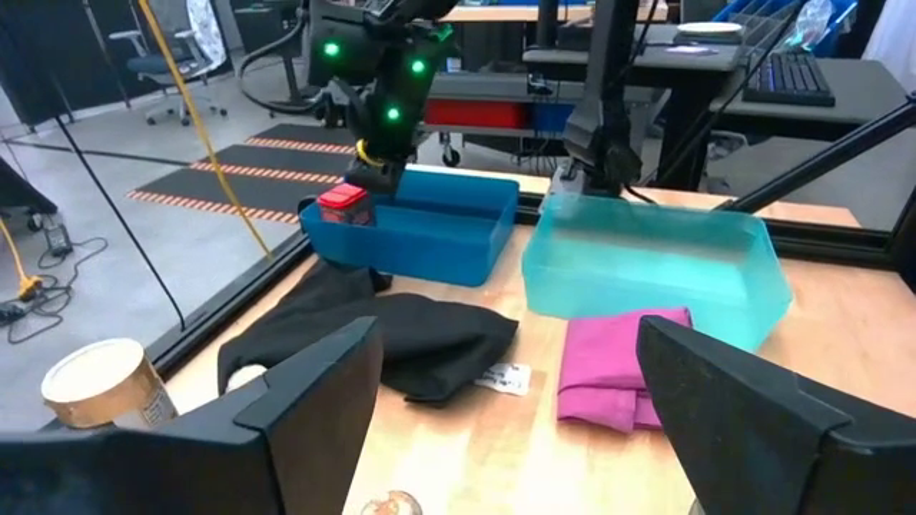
Should a centred tool travel away from or towards the right side of the frame to grab the purple cloth near (603, 398)?

Towards.

Which side border of the image, left or right, has less space between it and the purple cloth near (603, 398)?

Right.

